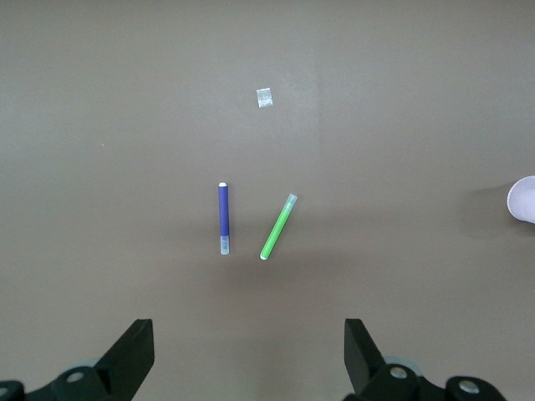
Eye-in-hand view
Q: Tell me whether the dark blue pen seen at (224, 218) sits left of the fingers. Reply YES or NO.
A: YES.
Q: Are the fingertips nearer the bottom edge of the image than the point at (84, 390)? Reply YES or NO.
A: NO.
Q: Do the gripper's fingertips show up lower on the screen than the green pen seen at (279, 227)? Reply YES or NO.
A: YES.
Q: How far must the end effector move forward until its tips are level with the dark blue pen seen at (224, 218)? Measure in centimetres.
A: Around 42.3 cm to go.
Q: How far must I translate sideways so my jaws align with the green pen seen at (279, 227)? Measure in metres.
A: Around 0.027 m right.
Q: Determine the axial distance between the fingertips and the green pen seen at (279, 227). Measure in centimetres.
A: Looks like 42.2 cm.
